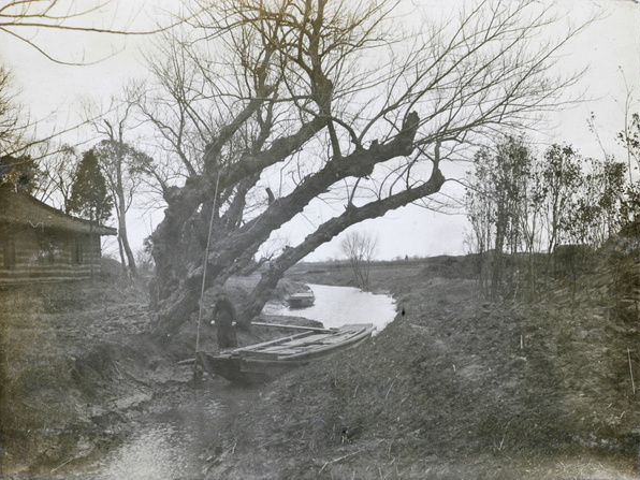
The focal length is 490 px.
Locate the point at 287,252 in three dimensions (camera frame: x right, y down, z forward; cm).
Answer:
(-99, 39, 1473)

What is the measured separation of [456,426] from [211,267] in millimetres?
8365

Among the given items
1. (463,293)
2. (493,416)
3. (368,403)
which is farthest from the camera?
(463,293)

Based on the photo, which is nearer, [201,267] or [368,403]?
[368,403]

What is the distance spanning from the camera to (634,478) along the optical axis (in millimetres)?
3648

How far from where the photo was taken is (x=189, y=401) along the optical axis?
31.1ft

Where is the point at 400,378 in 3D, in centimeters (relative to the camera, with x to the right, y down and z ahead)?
(106, 183, 645)

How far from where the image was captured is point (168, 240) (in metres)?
13.0

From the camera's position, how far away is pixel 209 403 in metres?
9.31

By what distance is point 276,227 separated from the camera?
11820mm

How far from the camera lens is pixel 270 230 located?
11867mm

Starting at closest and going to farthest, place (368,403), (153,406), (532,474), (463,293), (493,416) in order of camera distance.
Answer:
1. (532,474)
2. (493,416)
3. (368,403)
4. (153,406)
5. (463,293)

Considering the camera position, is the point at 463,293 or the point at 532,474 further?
the point at 463,293

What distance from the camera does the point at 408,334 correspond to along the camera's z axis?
28.6ft

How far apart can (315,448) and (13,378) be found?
13.7ft

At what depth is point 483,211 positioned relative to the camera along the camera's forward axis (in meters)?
10.6

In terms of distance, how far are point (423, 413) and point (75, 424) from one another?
4.76 meters

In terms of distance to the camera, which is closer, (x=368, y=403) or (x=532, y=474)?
(x=532, y=474)

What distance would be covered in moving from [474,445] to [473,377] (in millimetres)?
1187

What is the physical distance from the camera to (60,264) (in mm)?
17859

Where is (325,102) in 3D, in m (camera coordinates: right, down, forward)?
(0.12, -2.71, 9.63)

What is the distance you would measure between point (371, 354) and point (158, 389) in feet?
14.6

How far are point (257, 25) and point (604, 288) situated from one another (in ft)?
21.2
